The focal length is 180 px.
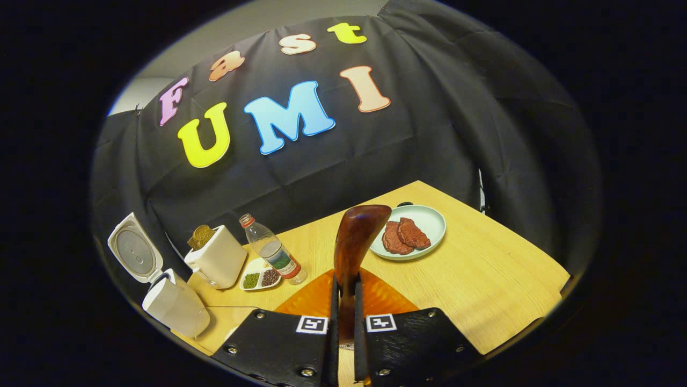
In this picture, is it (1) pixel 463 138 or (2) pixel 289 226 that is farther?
(2) pixel 289 226

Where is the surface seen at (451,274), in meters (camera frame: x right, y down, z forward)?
(0.196, 0.164, 0.242)

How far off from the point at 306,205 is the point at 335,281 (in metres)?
0.666

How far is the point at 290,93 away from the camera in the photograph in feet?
1.971

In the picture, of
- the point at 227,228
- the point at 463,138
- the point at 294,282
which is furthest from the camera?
the point at 227,228

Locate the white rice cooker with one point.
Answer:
(172,305)

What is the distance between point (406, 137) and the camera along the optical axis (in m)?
0.712

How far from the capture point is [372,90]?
635 mm

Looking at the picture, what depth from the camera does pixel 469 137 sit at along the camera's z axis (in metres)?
0.526

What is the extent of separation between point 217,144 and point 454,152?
3.563ft

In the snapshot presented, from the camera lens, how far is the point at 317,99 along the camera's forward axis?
2.053 ft

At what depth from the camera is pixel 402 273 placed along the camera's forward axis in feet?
0.993

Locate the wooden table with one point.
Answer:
(483, 290)

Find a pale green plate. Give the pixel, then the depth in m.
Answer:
(429, 221), 0.392 m

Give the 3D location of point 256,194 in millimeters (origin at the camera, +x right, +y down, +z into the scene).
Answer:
(-402, -9, 711)

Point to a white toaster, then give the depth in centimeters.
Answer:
(214, 260), 37.0 centimeters

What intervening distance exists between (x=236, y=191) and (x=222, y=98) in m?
0.547

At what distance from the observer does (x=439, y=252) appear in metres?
0.307

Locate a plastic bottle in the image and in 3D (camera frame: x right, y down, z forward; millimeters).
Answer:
[271,252], at (-154, 132, 320)

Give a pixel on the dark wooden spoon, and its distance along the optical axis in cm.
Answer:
(354,242), 9.3 cm

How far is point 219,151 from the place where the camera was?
0.614 meters

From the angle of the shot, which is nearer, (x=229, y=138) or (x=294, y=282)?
(x=294, y=282)

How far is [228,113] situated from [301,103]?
0.360 meters
